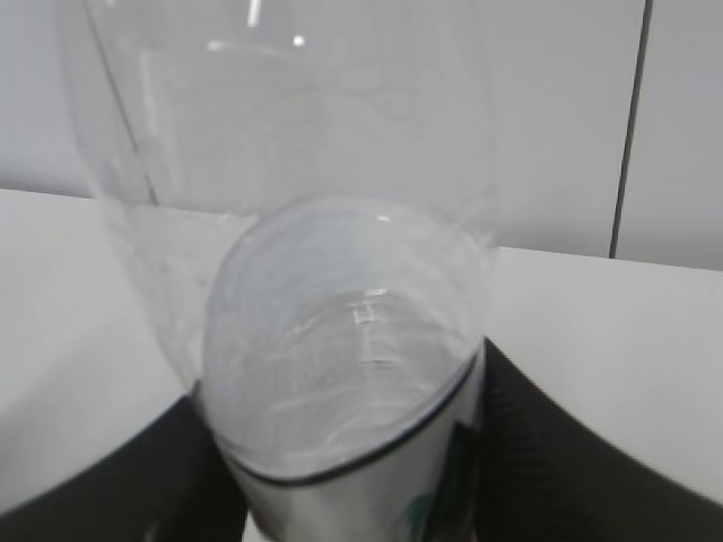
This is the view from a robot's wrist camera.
Q: Quick one: depth of point (153, 78) in millimeters? A rough figure will do. Reply in plain English.
A: Along the camera's viewing axis, point (153, 78) is 444 mm out.
Q: Tell me the depth offset from point (591, 159) to point (207, 49). In millimeters, please. A rough figure will do. Reply in plain English.
A: Relative to the camera, point (207, 49) is deeper than point (591, 159) by 60 mm.
Q: what depth is point (171, 376) at
In millimeters, please. A rough figure will do. Reply in plain English.
A: Point (171, 376) appears at a camera distance of 331 mm.
Q: Which has more distance from the camera: point (371, 29) or point (522, 487)? Reply in plain English.
A: Of point (522, 487) and point (371, 29), the more distant from the viewpoint is point (371, 29).
Q: How far from the camera would you say point (43, 232) is in millimeters? A rough figure will do. Reply in plain English.
A: In this image, the depth of point (43, 232) is roughly 512 mm.
